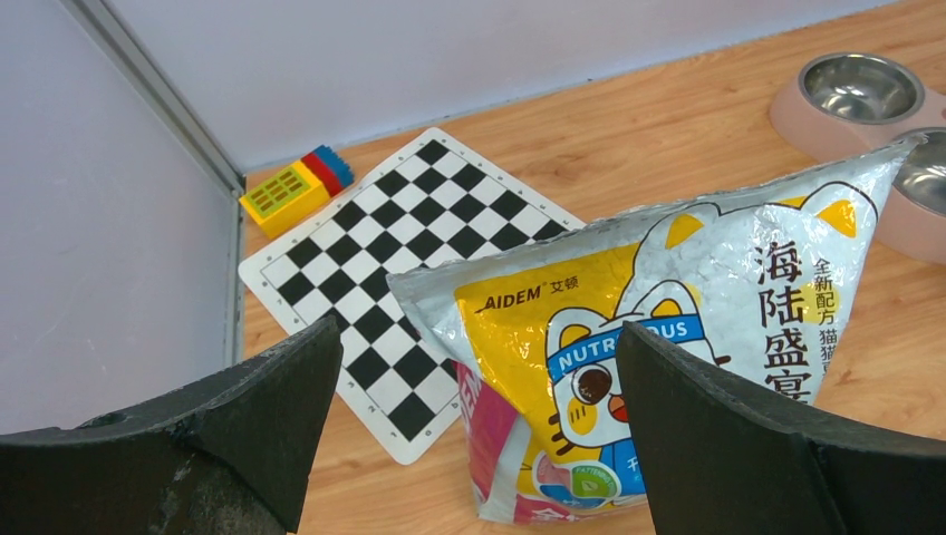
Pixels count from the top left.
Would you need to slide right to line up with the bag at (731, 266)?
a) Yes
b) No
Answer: a) Yes
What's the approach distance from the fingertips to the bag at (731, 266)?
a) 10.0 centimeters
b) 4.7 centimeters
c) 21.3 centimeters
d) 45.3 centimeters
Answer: a) 10.0 centimeters
